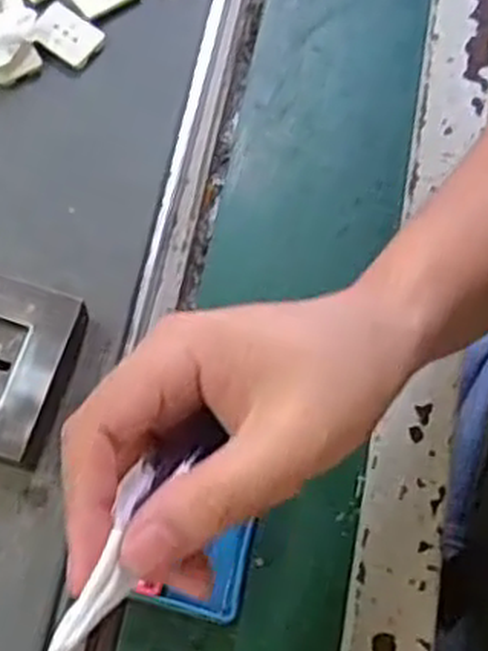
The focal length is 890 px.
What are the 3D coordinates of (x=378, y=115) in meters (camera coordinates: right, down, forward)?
(0.077, -0.122, 0.517)

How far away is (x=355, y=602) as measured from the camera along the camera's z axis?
0.429 meters

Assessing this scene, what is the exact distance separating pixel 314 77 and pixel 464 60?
9.1 centimetres

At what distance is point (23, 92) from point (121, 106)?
0.055m

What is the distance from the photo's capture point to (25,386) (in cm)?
39.6

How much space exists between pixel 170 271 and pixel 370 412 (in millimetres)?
217

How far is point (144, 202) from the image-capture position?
1.517ft

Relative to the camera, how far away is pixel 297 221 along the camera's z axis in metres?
0.513

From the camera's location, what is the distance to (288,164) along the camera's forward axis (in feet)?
1.670

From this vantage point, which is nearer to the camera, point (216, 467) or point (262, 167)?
point (216, 467)

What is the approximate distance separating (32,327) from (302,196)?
0.183 m

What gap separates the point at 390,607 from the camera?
430 millimetres

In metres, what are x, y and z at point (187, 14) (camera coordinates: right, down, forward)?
(-0.033, -0.180, 0.504)

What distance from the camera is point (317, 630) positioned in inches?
16.86

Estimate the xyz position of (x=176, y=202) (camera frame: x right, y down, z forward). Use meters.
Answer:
(-0.038, -0.069, 0.490)

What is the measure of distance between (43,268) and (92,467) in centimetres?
21.0

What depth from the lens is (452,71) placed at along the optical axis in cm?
53.3

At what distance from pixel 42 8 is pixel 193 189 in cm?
13.6

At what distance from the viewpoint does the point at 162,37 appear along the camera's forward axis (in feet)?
1.629
